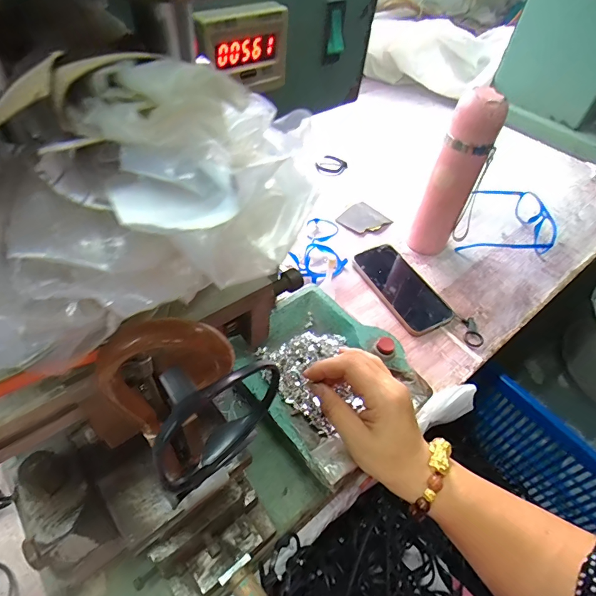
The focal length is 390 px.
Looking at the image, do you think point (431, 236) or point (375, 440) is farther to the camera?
point (431, 236)

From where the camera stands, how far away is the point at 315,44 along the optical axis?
22.1 centimetres

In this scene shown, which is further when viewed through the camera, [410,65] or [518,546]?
[410,65]

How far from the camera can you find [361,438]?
0.321 m

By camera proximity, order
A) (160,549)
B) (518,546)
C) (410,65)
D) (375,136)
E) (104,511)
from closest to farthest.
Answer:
(104,511) < (160,549) < (518,546) < (410,65) < (375,136)

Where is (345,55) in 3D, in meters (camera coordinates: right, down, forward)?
(0.029, -0.145, 0.235)

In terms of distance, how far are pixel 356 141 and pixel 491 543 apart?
1160 millimetres

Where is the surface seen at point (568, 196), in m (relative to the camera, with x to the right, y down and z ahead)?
(0.563, -0.210, 0.816)

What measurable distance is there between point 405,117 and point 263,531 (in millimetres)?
1138

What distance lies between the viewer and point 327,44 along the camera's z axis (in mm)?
220

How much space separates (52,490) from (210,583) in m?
0.150

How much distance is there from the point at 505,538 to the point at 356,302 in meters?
0.330

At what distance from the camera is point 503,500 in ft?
1.074

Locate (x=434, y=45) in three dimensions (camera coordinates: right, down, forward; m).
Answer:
(0.330, -0.609, 0.945)

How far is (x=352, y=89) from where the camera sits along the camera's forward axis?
10.14 inches

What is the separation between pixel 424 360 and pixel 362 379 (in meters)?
0.217

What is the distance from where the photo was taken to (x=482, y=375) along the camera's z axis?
0.922 metres

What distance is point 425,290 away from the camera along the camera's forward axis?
0.584 meters

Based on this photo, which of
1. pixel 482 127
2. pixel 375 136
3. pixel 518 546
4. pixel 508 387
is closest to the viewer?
pixel 518 546

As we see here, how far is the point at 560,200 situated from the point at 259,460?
0.826 m

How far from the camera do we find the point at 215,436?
15.9 centimetres

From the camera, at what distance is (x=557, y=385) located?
1.381m

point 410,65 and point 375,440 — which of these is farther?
point 410,65
